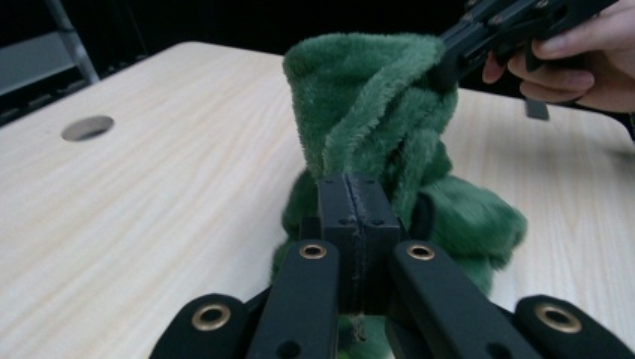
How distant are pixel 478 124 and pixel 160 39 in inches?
58.84

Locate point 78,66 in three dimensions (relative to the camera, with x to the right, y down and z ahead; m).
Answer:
(-1.079, -0.512, 1.454)

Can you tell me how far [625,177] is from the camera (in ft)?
0.93

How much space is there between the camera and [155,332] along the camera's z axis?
18.4 centimetres

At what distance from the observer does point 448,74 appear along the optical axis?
0.628ft

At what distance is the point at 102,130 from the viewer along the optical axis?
343 mm

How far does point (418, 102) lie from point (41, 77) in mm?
1765

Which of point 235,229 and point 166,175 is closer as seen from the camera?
point 235,229

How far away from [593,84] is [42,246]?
1.360ft

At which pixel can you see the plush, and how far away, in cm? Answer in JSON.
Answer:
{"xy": [375, 112], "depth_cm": 14.5}

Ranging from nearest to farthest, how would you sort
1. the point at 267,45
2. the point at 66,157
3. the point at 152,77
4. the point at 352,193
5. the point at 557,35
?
the point at 352,193 < the point at 557,35 < the point at 66,157 < the point at 152,77 < the point at 267,45

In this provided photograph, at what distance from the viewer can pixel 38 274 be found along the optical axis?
0.21 meters

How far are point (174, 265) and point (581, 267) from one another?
27.3cm

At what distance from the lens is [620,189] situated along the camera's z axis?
27.2 centimetres

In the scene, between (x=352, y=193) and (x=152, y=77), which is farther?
(x=152, y=77)

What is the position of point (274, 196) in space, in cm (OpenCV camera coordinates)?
(-3.5, 1.4, 26.6)

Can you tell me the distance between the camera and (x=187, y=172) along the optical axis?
11.34 inches

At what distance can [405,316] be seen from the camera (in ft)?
0.24
